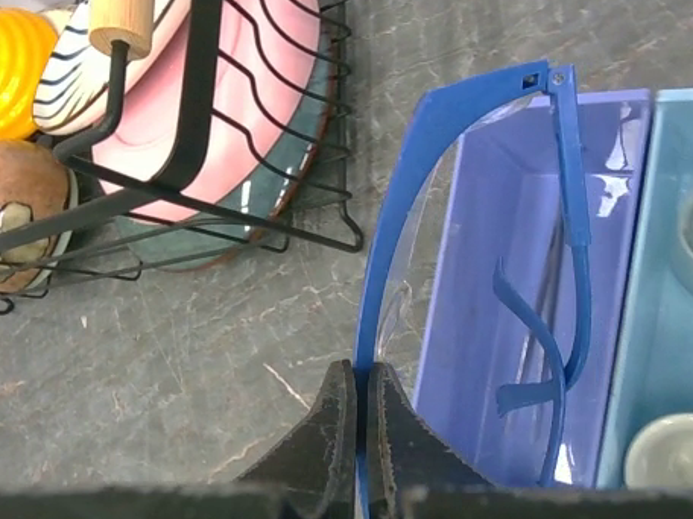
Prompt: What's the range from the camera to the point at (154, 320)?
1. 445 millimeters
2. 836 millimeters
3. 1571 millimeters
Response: 1

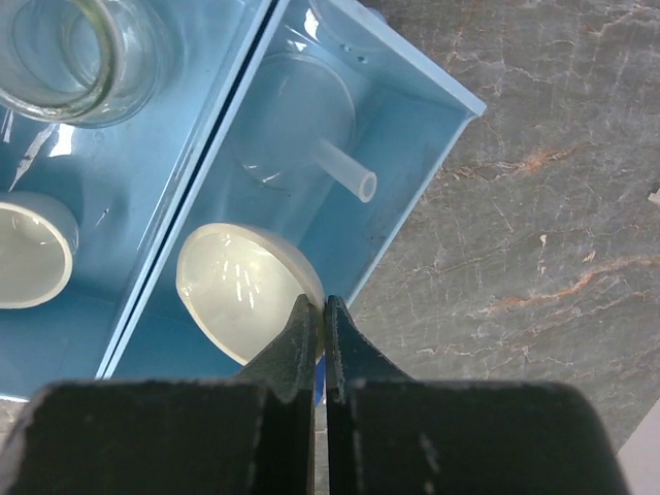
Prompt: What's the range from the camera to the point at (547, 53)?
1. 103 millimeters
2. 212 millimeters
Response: 2

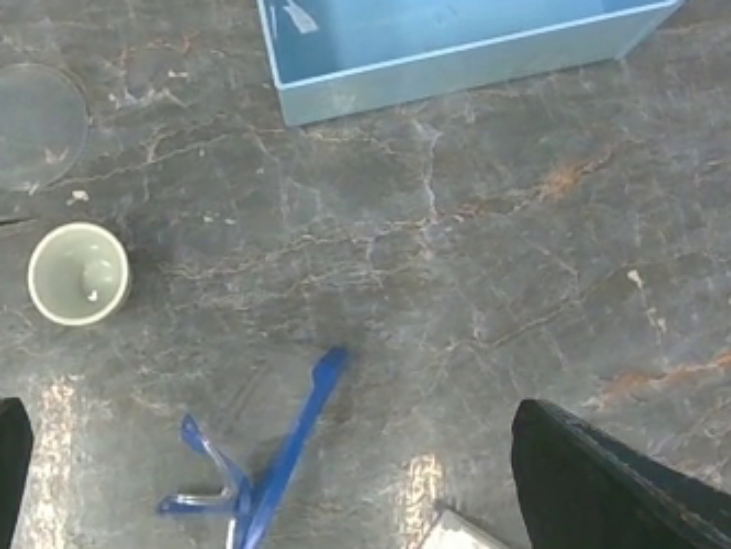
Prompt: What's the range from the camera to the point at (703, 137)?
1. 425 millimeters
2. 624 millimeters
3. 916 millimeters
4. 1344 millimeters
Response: 1

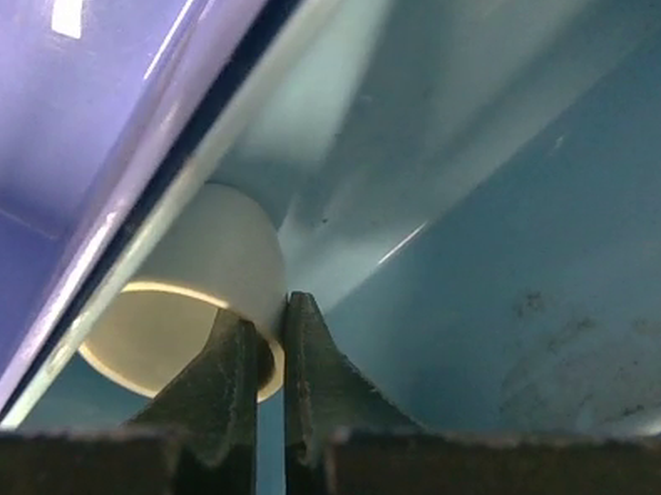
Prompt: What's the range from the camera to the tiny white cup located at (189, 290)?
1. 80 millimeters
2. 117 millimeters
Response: 2

